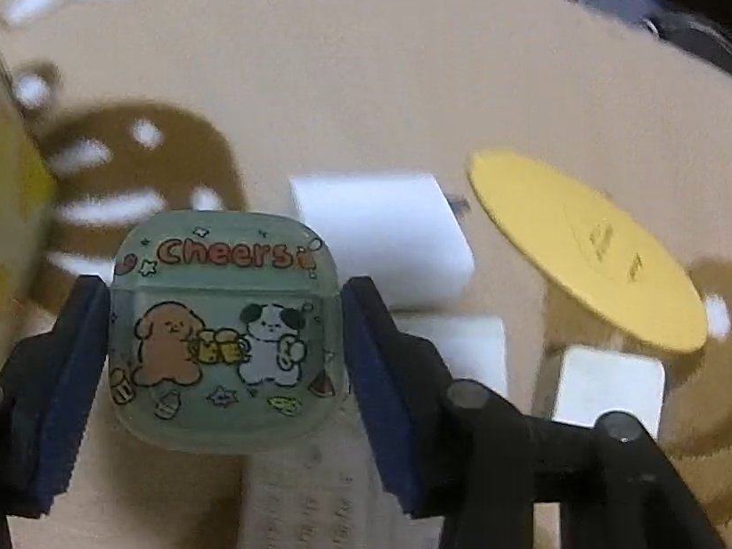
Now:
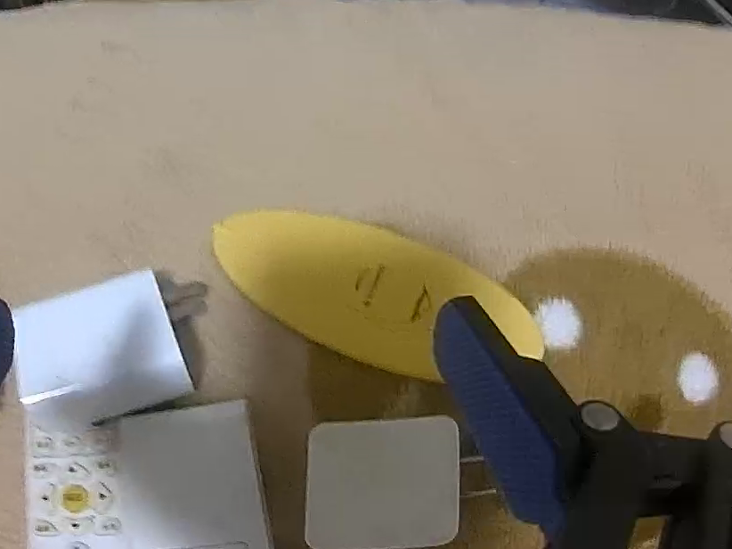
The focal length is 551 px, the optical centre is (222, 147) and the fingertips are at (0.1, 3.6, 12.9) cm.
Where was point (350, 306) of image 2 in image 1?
[584, 254]
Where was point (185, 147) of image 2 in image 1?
[435, 74]
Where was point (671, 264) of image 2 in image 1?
out of view
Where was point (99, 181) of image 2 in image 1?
[351, 81]
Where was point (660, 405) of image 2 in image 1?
out of view
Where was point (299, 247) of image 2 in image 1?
[543, 191]
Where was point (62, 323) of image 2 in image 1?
[344, 204]
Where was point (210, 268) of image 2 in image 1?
[466, 189]
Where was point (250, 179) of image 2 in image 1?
[496, 121]
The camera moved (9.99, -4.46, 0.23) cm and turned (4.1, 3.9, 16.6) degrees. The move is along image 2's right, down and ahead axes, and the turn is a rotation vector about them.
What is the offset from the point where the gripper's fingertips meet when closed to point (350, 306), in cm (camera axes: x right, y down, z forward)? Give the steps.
Same point in image 1: (584, 254)
Lens distortion: too large to triangulate
Depth: about 19.9 cm
Right of the camera: about 4.9 cm
Down from the camera: about 6.0 cm
Offset = (right, down, depth) - fingertips = (4.9, 6.0, 19.9) - (0.1, 3.6, 12.9) = (4.8, 2.4, 7.0) cm
Between the fingers? no
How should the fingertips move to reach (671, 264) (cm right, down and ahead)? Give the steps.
Same point in image 1: out of view, so can't triangulate
Depth: about 17.4 cm
Right of the camera: about 19.3 cm
Down from the camera: about 5.0 cm
Offset = (right, down, depth) - fingertips = (19.3, 5.0, 17.4) - (0.1, 3.6, 12.9) = (19.2, 1.4, 4.5) cm
Between the fingers? no
